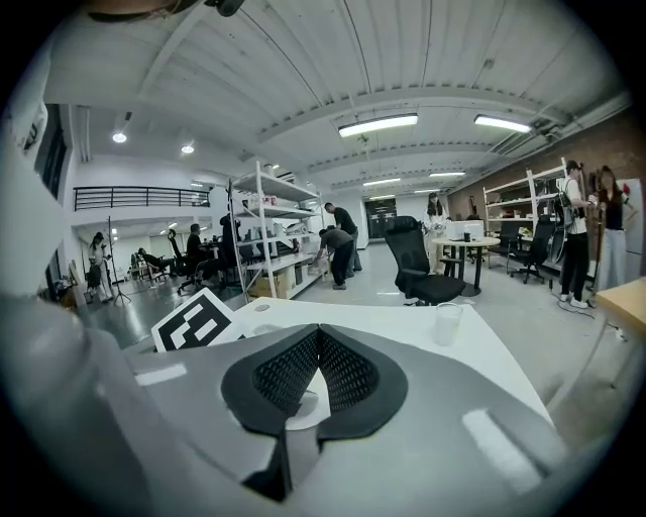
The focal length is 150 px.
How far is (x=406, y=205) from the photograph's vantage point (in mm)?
4139

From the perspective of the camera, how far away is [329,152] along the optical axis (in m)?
2.770

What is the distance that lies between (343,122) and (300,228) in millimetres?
1790

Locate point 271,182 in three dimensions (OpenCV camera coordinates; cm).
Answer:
(-64.4, -86.6, 168.7)

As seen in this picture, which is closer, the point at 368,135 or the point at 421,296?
the point at 421,296

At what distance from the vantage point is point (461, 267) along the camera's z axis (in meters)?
1.323

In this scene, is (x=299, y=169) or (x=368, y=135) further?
(x=299, y=169)

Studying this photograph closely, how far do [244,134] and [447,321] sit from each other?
2.673 m

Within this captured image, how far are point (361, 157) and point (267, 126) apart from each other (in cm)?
199.7

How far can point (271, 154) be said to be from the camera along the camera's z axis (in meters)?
2.256

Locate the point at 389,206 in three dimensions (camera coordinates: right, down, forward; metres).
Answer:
(1.981, -1.442, 4.320)

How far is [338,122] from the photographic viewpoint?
183.5cm

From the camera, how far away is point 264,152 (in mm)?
2141

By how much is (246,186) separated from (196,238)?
1.335m

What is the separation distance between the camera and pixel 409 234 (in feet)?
4.334

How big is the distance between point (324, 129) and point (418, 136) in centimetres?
174.7

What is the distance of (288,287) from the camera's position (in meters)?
1.812

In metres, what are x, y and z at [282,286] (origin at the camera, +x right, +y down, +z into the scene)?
(-0.471, 0.365, 1.645)

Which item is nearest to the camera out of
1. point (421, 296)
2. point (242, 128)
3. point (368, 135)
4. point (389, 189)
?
point (421, 296)

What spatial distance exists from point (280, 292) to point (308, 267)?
2.751 feet

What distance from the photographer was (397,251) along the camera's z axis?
1.241 m

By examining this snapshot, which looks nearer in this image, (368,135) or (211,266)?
(211,266)

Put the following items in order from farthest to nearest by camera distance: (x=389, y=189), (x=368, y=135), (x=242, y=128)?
1. (x=389, y=189)
2. (x=368, y=135)
3. (x=242, y=128)
